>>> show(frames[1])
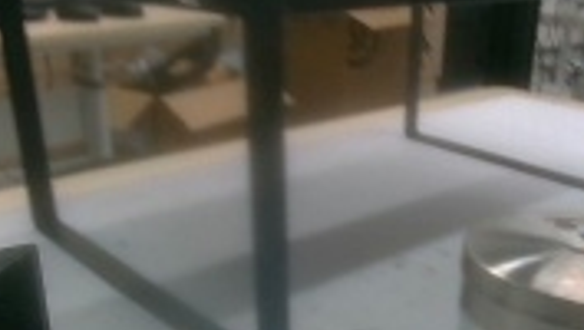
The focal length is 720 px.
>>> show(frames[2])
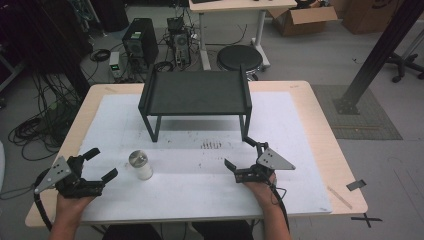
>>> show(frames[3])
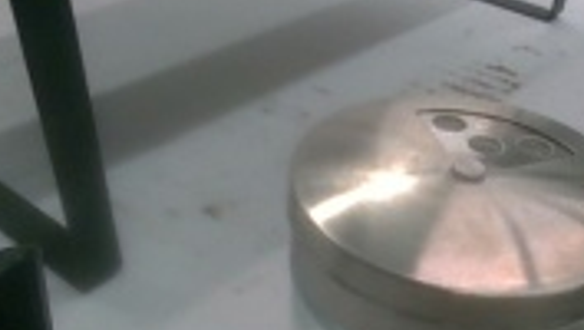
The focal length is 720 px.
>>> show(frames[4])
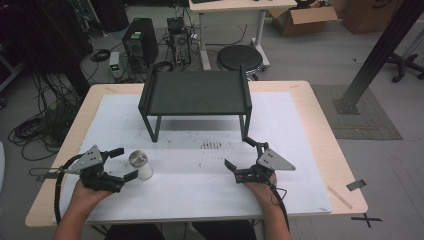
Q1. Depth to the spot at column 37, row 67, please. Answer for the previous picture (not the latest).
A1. 178 millimeters.

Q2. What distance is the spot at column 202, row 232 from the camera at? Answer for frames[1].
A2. 413 millimeters.

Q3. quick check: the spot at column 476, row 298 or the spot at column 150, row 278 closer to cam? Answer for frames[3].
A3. The spot at column 476, row 298.

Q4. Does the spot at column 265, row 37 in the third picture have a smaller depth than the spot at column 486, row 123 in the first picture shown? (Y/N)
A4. Y.

